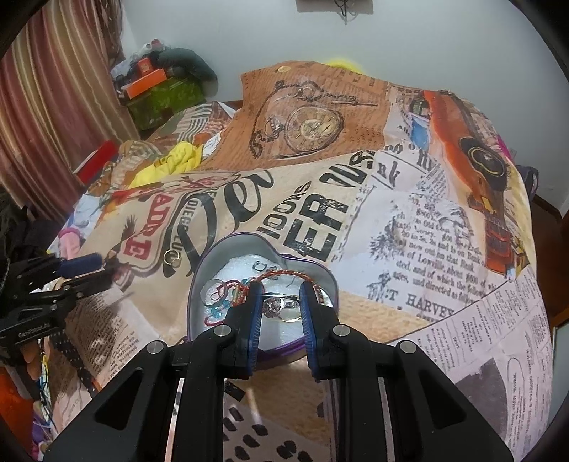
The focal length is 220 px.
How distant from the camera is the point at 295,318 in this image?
13.2 centimetres

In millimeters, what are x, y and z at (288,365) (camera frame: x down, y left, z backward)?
(88, -7, -129)

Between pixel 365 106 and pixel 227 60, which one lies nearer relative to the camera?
pixel 365 106

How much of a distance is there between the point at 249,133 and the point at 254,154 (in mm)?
79

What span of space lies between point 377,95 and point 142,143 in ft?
2.984

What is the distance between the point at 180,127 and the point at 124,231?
82.9 centimetres

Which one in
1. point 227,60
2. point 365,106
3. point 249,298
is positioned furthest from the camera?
point 227,60

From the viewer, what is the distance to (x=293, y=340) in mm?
115

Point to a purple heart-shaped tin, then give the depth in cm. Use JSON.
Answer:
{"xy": [199, 284], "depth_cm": 14.6}

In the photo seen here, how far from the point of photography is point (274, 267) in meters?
0.158

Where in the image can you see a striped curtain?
(53,89)

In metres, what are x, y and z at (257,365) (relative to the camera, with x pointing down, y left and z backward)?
(0.081, 0.013, -0.119)

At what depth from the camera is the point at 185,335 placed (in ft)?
0.494

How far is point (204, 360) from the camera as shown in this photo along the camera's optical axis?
0.062m

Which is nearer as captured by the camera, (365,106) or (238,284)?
(238,284)

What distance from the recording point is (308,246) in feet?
0.633

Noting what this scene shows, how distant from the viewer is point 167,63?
965 mm

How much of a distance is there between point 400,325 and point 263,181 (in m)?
0.221

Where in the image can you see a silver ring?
[281, 304]

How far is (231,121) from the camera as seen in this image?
0.538 meters
